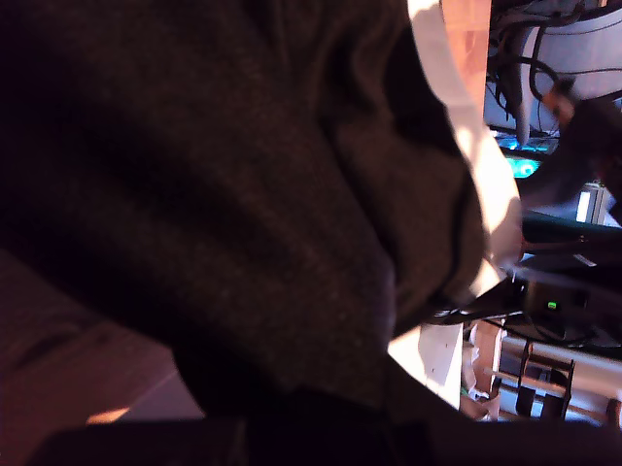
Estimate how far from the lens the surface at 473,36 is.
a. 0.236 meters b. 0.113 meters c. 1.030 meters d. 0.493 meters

d. 0.493 meters

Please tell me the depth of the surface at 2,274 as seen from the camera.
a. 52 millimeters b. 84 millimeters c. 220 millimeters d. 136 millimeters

d. 136 millimeters

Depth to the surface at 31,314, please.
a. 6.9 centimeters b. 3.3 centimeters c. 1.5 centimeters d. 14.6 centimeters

d. 14.6 centimeters

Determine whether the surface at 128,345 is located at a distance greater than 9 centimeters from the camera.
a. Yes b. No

a. Yes

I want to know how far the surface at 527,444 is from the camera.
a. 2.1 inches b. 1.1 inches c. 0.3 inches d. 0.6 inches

a. 2.1 inches

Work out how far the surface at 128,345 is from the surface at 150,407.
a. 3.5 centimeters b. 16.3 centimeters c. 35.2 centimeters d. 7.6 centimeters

a. 3.5 centimeters

